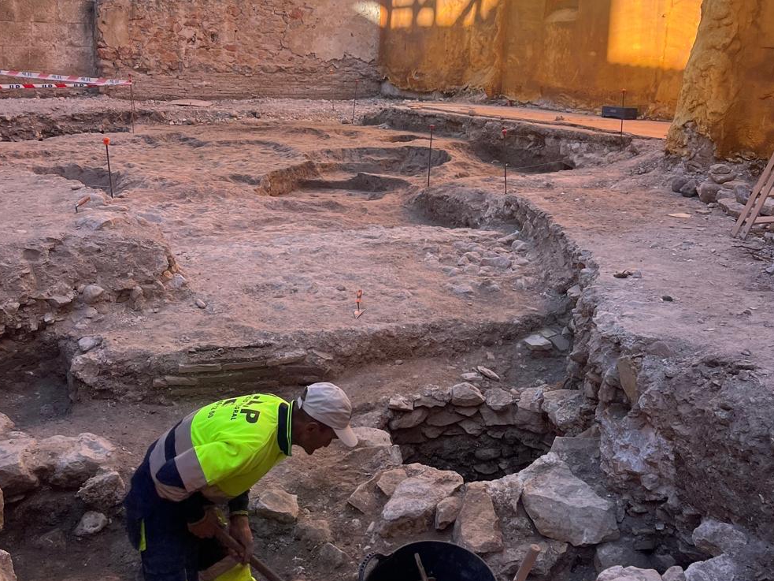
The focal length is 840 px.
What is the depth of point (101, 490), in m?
3.88
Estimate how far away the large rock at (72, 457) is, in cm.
394.9
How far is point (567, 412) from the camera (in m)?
4.54
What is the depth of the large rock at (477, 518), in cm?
364.3
